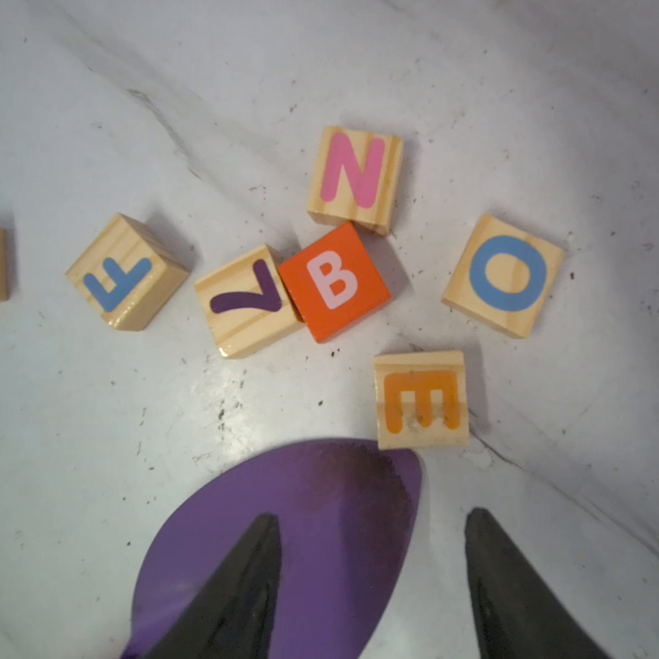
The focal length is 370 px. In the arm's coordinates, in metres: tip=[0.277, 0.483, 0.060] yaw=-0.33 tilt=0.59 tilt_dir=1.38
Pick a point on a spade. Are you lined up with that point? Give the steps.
Spade: at (332, 485)
Where the gripper would land: (377, 498)
Error right in the picture ≈ -0.016 m
Error up in the picture ≈ 0.003 m
Picture right, in the arm's axes = (cos(yaw), sin(yaw)) = (cos(-0.33), sin(-0.33)) = (0.946, -0.324)
Picture up, in the arm's axes = (-sin(yaw), cos(yaw)) = (0.324, 0.946)
Move = error right · picture right + error up · picture up = -0.016 · (0.946, -0.324) + 0.003 · (0.324, 0.946) = (-0.014, 0.008) m
Goal = tip + move = (0.277, 0.483) + (-0.014, 0.008) = (0.263, 0.491) m
Distance to move = √((-0.014)² + 0.008²) = 0.016 m
Lined up (within 0.02 m)? 0.016 < 0.02, so yes
